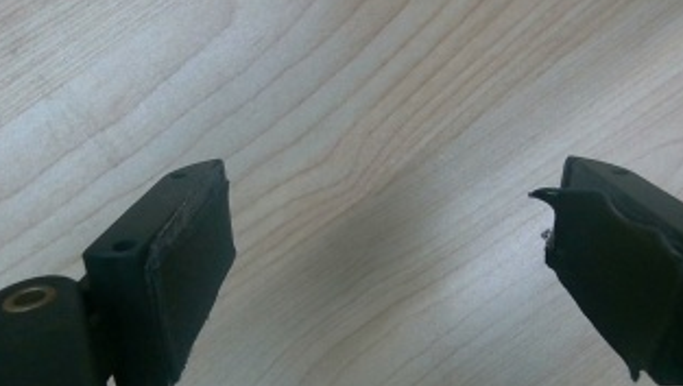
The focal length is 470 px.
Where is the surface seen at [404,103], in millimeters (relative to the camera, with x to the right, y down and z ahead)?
(21, -29, 153)

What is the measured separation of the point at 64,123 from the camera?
0.151m

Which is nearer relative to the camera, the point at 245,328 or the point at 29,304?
the point at 29,304

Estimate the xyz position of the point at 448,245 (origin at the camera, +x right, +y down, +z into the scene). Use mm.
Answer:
(35, 17, 151)

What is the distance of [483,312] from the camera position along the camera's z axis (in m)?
0.150

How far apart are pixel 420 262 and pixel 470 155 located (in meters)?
0.038

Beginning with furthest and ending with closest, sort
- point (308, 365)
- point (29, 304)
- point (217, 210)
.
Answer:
point (308, 365)
point (217, 210)
point (29, 304)

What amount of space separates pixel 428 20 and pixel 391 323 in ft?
0.325

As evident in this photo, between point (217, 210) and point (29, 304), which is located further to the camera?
point (217, 210)

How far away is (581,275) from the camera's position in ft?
0.314

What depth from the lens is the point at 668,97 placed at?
0.155 m

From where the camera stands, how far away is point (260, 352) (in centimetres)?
14.8

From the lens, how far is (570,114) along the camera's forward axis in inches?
6.05

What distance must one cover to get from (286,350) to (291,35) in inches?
3.94

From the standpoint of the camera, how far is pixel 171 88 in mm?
152

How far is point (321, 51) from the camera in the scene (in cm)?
15.4

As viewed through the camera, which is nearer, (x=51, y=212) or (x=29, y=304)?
(x=29, y=304)

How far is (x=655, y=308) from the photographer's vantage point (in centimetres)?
7.4

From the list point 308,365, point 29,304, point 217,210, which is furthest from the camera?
point 308,365

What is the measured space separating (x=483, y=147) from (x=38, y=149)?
5.54 inches

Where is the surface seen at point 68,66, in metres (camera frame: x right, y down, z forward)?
(-0.086, -0.040, 0.152)

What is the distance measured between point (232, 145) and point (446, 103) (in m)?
0.070

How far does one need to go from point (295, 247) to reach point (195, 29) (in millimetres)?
77
